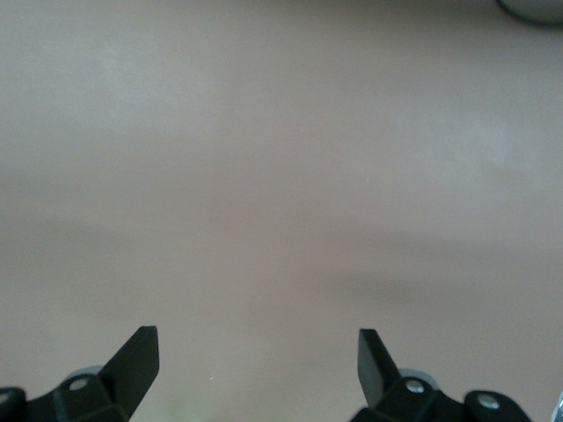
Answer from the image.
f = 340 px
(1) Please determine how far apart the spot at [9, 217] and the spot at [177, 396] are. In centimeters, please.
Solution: 44.9cm
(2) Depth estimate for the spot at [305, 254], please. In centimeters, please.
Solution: 61.0cm
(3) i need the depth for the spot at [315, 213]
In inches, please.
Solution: 23.4in
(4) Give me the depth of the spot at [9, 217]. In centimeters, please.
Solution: 58.6cm
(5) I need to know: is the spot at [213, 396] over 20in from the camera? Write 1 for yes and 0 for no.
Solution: 1
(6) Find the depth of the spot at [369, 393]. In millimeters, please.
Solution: 128mm
